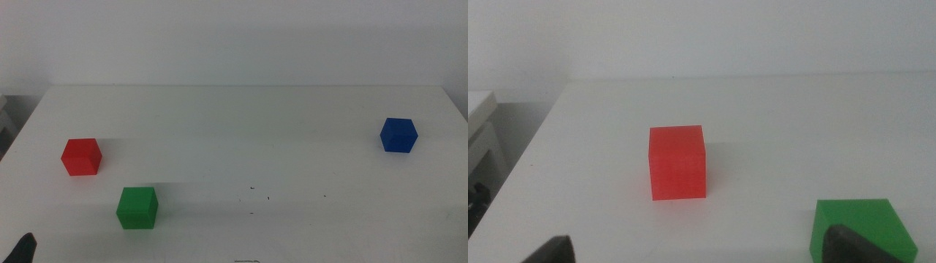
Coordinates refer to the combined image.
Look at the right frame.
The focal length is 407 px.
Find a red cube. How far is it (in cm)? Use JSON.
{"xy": [677, 162], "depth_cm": 35.7}
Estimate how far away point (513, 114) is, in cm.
68.1
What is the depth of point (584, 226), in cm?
36.0
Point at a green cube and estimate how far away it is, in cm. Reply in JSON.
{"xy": [867, 216], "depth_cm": 29.0}
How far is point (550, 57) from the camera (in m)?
0.631
